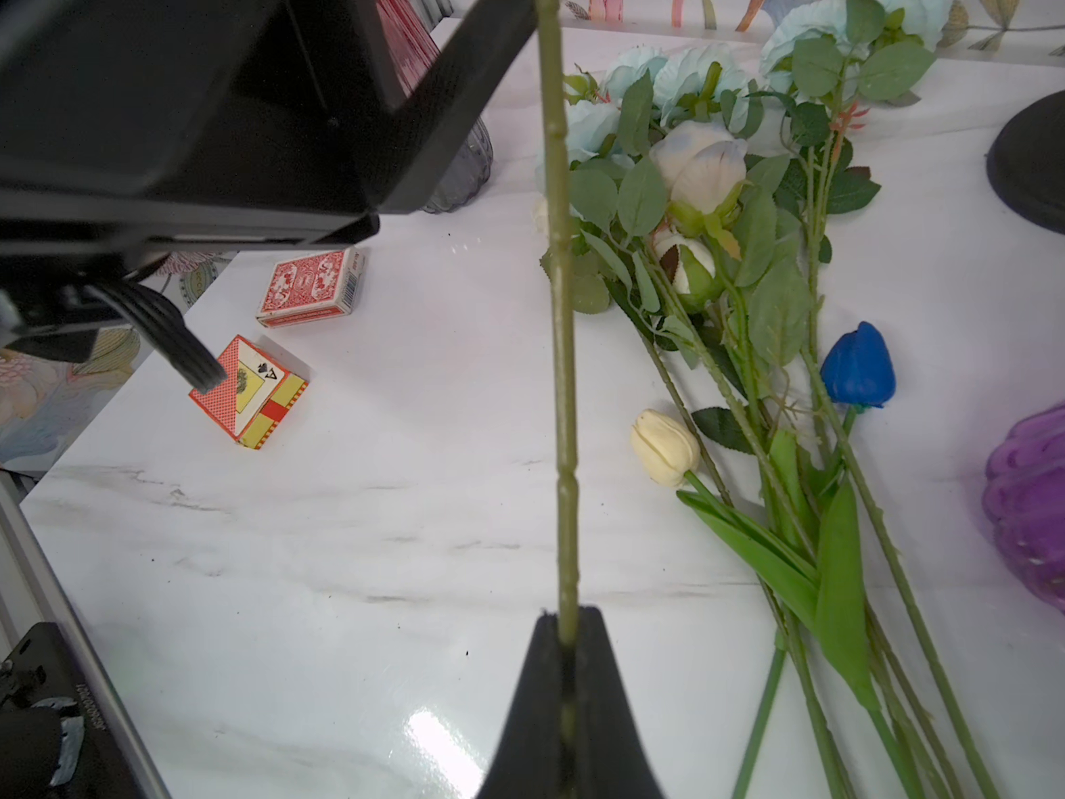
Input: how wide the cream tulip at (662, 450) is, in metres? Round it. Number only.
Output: 0.04
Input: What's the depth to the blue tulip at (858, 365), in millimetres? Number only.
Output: 246
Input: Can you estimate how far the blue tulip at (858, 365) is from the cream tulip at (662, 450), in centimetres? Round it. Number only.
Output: 11
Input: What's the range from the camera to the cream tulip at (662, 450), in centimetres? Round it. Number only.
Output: 26
